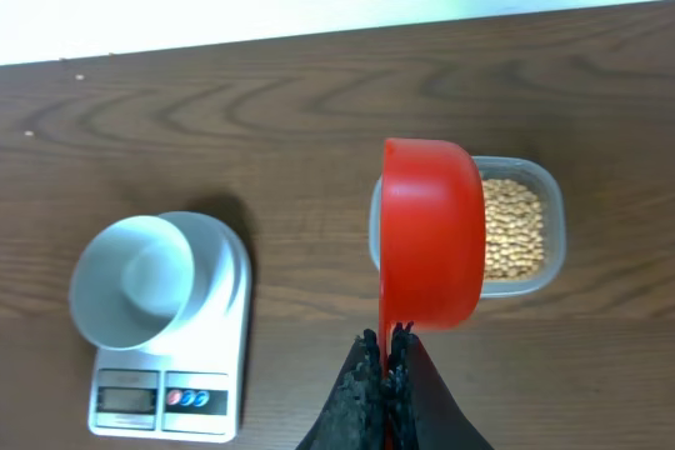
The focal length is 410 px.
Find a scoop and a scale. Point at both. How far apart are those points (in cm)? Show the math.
Scoop: pixel (433, 199), depth: about 10.2 cm
Scale: pixel (166, 389), depth: about 39.2 cm
Offset across the image: about 27.4 cm
Depth offset = 39.2 - 10.2 = 29.0 cm
Straight-line distance = sqrt(offset across the image^2 + depth offset^2) = sqrt(27.4^2 + 29.0^2) = 39.9 cm
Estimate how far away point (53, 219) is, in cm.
48.9
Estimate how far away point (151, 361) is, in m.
0.40
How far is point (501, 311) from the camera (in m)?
0.39
